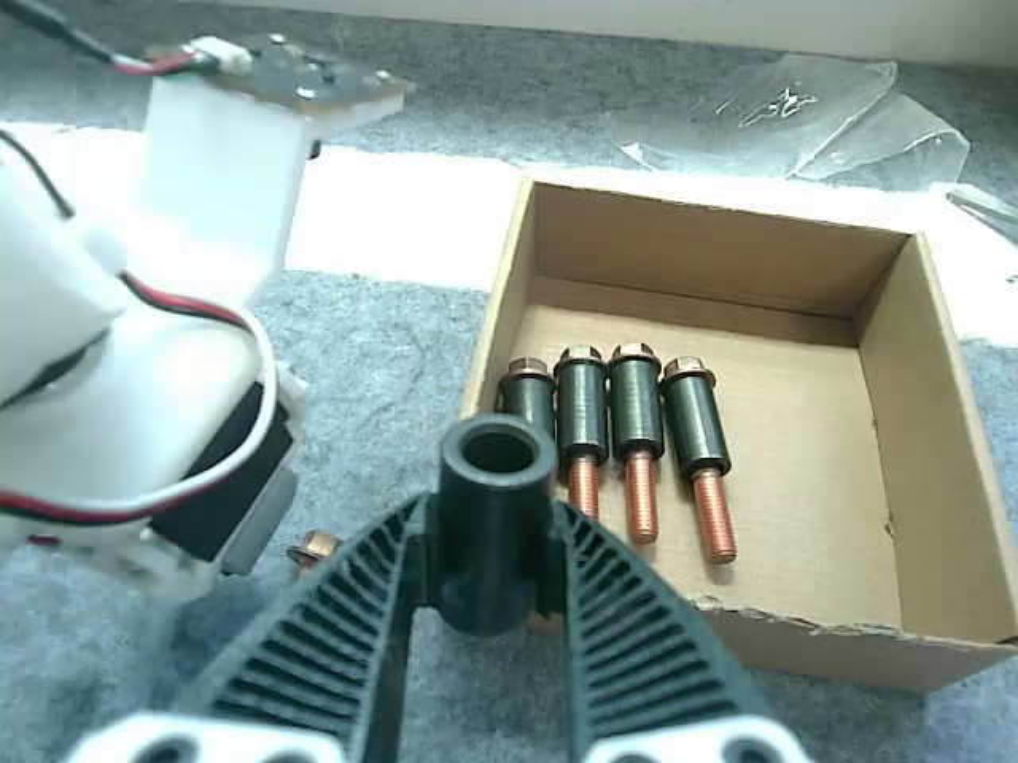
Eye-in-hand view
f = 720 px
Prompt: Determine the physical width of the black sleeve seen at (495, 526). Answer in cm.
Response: 1.7 centimeters

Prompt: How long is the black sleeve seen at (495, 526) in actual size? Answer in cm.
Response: 3.8 centimeters

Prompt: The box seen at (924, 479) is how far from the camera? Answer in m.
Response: 0.231 meters

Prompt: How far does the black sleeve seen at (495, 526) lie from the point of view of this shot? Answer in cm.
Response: 10.7 centimeters

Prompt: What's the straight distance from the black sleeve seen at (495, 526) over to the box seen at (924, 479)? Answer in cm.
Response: 18.2 centimeters

